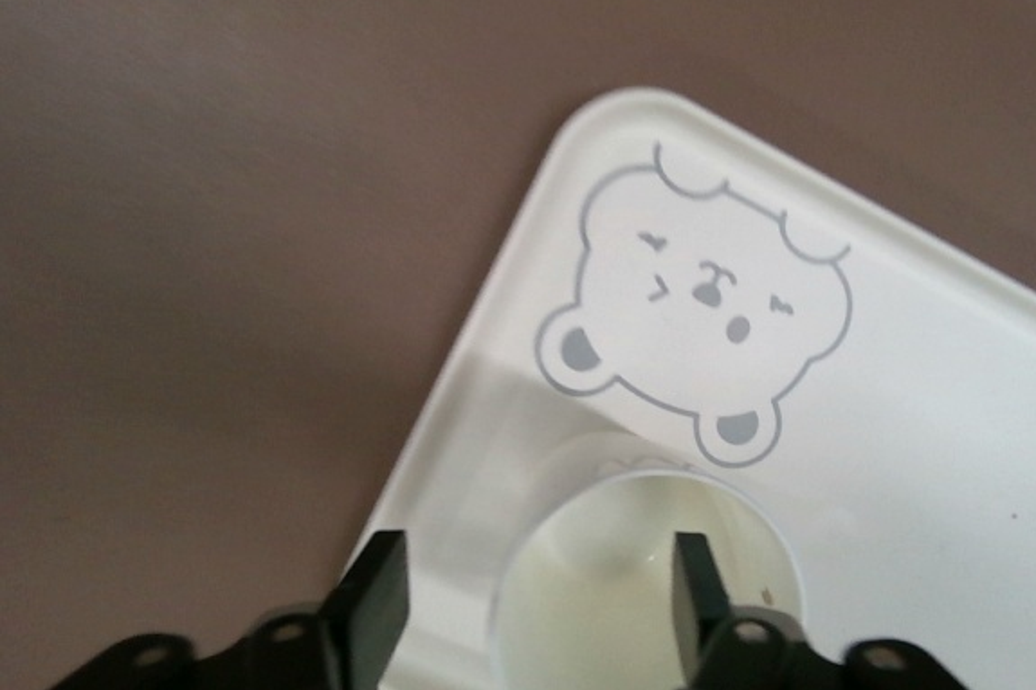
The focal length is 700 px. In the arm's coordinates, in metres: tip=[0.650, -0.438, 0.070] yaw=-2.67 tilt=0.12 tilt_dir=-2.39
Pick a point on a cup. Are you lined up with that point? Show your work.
Cup: at (613, 624)
Spot straight below the gripper: (528, 501)
Error right in the picture ≈ 0.011 m
Error up in the picture ≈ 0.013 m (measured parallel to the ground, though from here the point appears below the landing spot)
Picture right, in the arm's axes = (cos(yaw), sin(yaw)) = (cos(-2.67), sin(-2.67)) = (-0.891, -0.454)
Picture up, in the arm's axes = (-sin(yaw), cos(yaw)) = (0.454, -0.891)
Move = error right × picture right + error up × picture up = 0.011 × (-0.891, -0.454) + 0.013 × (0.454, -0.891) = (-0.004, -0.017) m
Goal = tip + move = (0.650, -0.438) + (-0.004, -0.017) = (0.646, -0.455) m
Distance to move = √((-0.004)² + (-0.017)²) = 0.017 m
Lined up (within 0.02 m)? 0.017 < 0.02, so yes
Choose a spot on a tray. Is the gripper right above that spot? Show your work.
Tray: at (973, 426)
Spot straight below the gripper: (528, 501)
Error right in the picture ≈ 0.166 m
Error up in the picture ≈ 0.016 m
Picture right, in the arm's axes = (cos(yaw), sin(yaw)) = (cos(-2.67), sin(-2.67)) = (-0.891, -0.454)
Picture up, in the arm's axes = (-sin(yaw), cos(yaw)) = (0.454, -0.891)
Move = error right × picture right + error up × picture up = 0.166 × (-0.891, -0.454) + 0.016 × (0.454, -0.891) = (-0.141, -0.090) m
Goal = tip + move = (0.650, -0.438) + (-0.141, -0.090) = (0.509, -0.528) m
Distance to move = √((-0.141)² + (-0.090)²) = 0.167 m
Lined up (within 0.02 m)? 0.167 ≥ 0.02, so no
